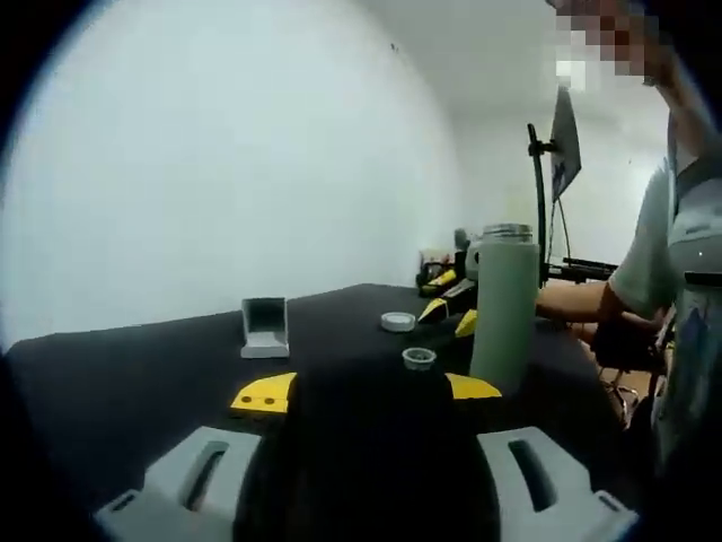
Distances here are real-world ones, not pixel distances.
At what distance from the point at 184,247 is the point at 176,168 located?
6.70 inches

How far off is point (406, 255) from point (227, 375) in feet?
3.64

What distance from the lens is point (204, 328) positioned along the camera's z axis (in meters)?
0.35

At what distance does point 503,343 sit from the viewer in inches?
6.95

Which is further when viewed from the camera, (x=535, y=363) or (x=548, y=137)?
(x=548, y=137)

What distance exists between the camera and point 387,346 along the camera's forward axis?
13.04 inches

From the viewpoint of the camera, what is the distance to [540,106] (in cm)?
146.6

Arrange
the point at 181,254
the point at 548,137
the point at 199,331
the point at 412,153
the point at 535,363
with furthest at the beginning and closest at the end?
the point at 548,137 → the point at 412,153 → the point at 181,254 → the point at 199,331 → the point at 535,363

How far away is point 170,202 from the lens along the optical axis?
35.1 centimetres

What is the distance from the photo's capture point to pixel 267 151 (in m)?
0.55

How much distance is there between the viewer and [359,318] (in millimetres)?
470

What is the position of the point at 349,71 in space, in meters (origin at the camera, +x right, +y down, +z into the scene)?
(-0.075, -0.863, 0.778)

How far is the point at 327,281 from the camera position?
0.78 metres

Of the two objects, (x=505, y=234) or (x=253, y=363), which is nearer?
(x=505, y=234)

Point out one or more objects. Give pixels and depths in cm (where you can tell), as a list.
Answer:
- small open white box [265, 330]: 34.2 cm
- black table [147, 374]
- person [676, 250]
- round white lid [398, 323]: 39.2 cm

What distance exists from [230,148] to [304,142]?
10.13 inches

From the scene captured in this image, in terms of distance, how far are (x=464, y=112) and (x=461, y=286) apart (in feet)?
8.08

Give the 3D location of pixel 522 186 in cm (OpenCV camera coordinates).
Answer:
(151.6, -80.5, 185.8)
